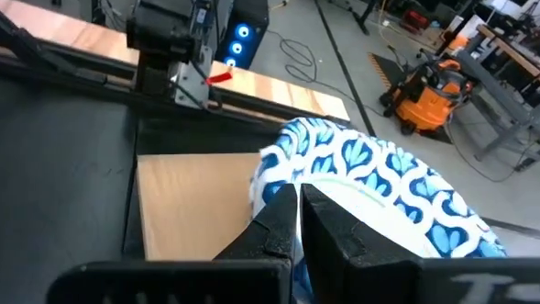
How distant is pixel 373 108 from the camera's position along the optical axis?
2.69 meters

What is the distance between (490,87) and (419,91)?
3.439 ft

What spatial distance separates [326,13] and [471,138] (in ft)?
8.12

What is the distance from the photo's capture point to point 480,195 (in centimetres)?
236.7

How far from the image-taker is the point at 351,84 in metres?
2.87

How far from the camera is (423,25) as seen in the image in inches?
192.79

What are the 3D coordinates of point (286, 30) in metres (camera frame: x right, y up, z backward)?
(0.178, 1.291, -3.169)

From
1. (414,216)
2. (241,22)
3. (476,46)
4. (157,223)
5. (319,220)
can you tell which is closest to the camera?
(319,220)

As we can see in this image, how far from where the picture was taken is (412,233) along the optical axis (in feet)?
0.73

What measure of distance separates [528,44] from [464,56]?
1.911 feet

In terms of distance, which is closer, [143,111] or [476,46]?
[143,111]

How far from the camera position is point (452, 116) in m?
3.25

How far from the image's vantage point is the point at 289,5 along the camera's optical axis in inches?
149.42

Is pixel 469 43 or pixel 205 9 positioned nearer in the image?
pixel 205 9

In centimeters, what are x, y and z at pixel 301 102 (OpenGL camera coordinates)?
(6.7, 10.6, -64.0)

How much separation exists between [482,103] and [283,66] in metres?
2.26

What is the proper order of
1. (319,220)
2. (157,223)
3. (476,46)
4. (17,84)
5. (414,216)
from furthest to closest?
(476,46)
(17,84)
(414,216)
(157,223)
(319,220)

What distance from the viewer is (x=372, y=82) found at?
309.1 cm

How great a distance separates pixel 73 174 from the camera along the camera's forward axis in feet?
1.13

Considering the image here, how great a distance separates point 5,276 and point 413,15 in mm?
5770

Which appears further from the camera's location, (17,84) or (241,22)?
(241,22)

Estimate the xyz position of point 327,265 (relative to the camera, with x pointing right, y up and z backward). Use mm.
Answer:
(14, -28, -73)

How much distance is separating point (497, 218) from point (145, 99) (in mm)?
2684
